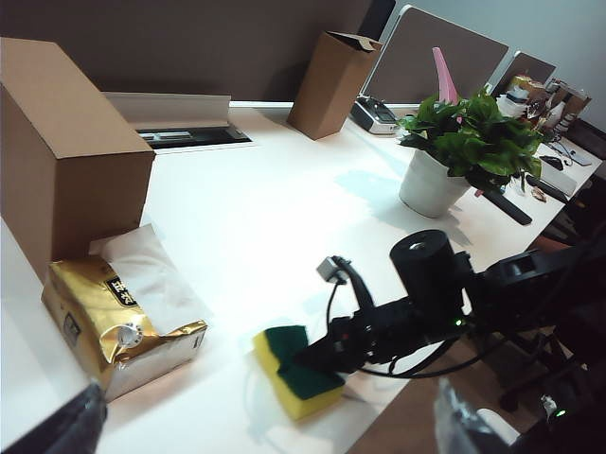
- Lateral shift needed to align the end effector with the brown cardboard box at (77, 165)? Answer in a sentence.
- Centering the tool tip on the brown cardboard box at (77, 165) calls for a sideways translation of 198 mm left.
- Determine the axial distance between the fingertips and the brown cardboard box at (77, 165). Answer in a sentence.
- Counting only the direction the gripper points, the brown cardboard box at (77, 165) is ahead of the jaw tips by 290 mm.
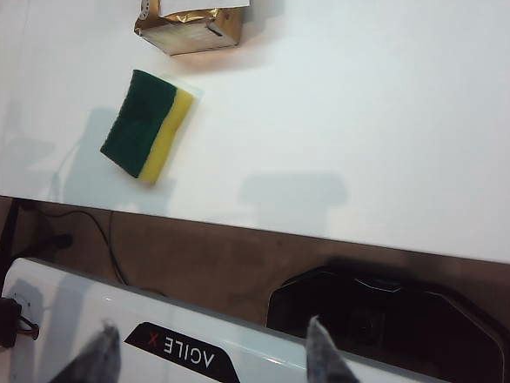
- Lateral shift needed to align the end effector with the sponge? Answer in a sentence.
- Centering the tool tip on the sponge calls for a sideways translation of 97 mm left.
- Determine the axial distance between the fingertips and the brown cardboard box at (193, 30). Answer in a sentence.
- Counting only the direction the gripper points, the brown cardboard box is ahead of the jaw tips by 326 mm.
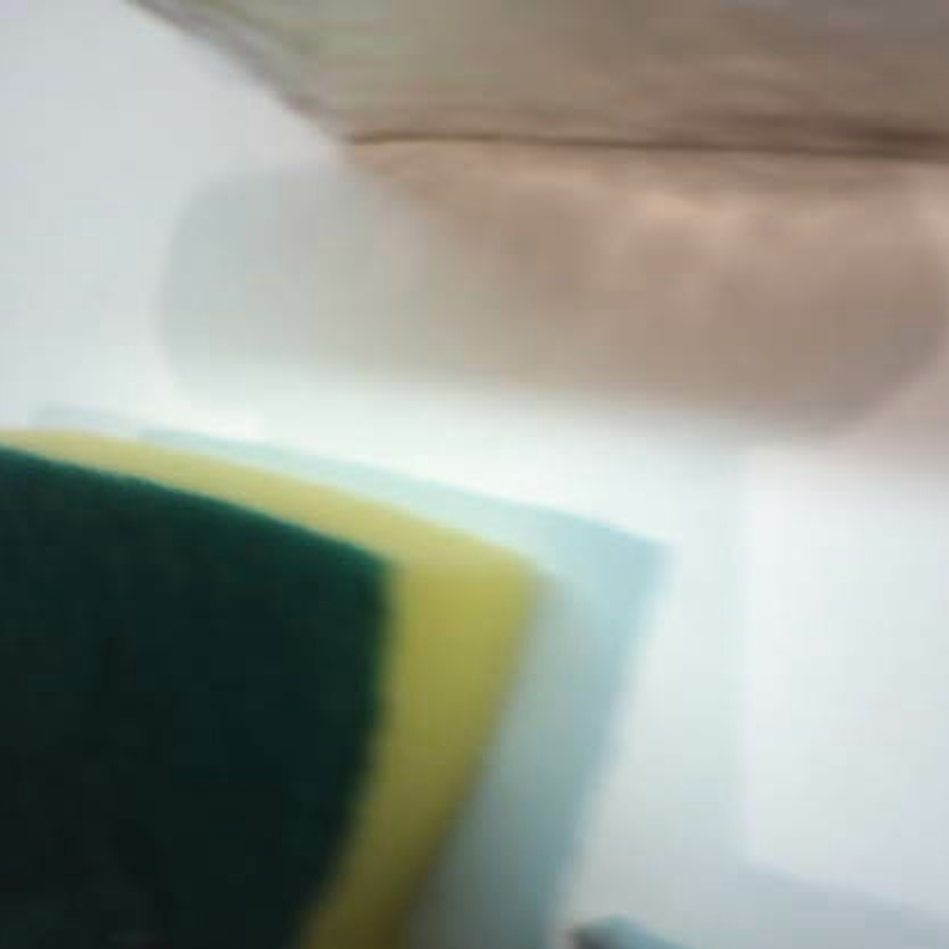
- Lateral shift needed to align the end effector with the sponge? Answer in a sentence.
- Centering the tool tip on the sponge calls for a sideways translation of 20 mm left.
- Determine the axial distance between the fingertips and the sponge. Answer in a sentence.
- Counting only the direction the gripper points, the sponge is ahead of the jaw tips by 19 mm.
